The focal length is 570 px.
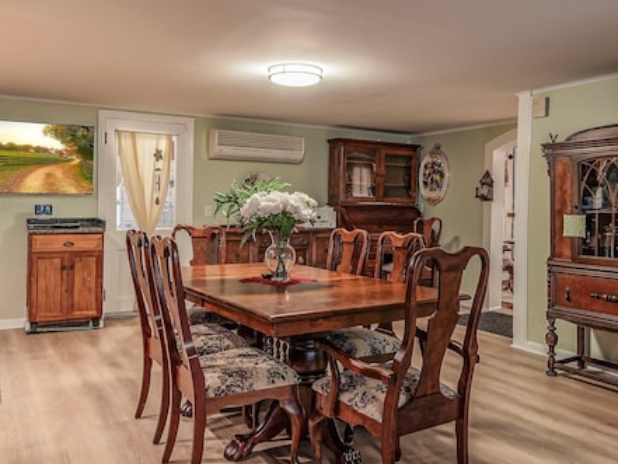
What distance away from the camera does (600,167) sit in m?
3.90

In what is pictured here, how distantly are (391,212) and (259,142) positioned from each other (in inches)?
76.5

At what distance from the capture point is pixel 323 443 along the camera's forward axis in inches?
106

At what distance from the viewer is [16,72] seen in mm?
4227

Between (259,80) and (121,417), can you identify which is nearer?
(121,417)

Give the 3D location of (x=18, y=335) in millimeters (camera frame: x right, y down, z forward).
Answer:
(-2578, 922, 5003)

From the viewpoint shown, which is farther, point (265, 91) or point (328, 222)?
point (328, 222)

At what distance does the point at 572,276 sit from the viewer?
3.97 m

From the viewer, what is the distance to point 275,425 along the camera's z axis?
108 inches

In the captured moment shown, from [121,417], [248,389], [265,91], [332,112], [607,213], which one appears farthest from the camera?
[332,112]

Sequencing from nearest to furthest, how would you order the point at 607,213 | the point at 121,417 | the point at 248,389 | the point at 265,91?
the point at 248,389
the point at 121,417
the point at 607,213
the point at 265,91

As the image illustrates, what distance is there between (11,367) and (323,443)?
257 cm

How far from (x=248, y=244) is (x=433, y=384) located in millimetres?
3893

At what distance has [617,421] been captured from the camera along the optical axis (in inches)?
129

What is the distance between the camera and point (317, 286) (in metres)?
3.02

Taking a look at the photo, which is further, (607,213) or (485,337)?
(485,337)

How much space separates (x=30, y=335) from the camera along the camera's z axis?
4.99 meters

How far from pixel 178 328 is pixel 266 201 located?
0.90m

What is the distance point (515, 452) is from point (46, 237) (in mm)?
4112

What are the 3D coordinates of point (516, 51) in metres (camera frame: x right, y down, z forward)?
(1.28, -1.11, 3.61)

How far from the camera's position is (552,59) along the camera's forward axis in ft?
12.5

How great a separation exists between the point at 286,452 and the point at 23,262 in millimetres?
3754

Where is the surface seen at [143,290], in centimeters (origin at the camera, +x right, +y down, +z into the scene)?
(-85, 30, 290)
